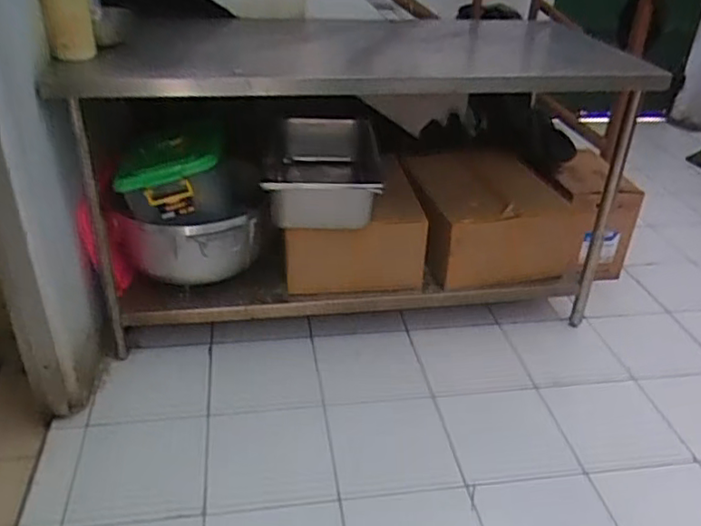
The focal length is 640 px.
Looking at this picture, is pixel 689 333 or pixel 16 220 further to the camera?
pixel 689 333

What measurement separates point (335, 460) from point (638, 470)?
2.438ft

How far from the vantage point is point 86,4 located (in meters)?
1.614

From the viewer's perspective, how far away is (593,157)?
2.186 metres

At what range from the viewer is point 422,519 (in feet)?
4.702

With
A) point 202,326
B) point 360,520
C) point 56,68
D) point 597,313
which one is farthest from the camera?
point 597,313

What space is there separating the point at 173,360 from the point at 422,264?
0.811 metres

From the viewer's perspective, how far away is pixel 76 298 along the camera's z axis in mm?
1746

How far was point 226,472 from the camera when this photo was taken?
1.505 m

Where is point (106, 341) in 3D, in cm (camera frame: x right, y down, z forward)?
(-71.4, 23.0, 186.4)

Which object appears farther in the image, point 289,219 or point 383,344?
point 383,344

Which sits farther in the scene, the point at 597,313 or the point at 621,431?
the point at 597,313

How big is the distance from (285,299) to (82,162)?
25.15 inches

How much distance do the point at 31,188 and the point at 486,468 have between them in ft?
4.190

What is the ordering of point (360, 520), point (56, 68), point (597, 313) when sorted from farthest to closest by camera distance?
point (597, 313) > point (56, 68) > point (360, 520)

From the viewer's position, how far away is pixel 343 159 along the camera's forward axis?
6.689 feet

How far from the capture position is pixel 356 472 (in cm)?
156.1

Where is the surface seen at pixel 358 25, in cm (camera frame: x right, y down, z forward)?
(2.4, -69.4, 186.3)

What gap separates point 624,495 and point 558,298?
645 millimetres

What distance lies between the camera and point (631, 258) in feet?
7.291

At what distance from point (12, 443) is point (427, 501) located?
3.462 ft

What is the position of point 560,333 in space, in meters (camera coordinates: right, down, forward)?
(0.649, 0.217, 1.964)

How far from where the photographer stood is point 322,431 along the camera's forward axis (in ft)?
5.333
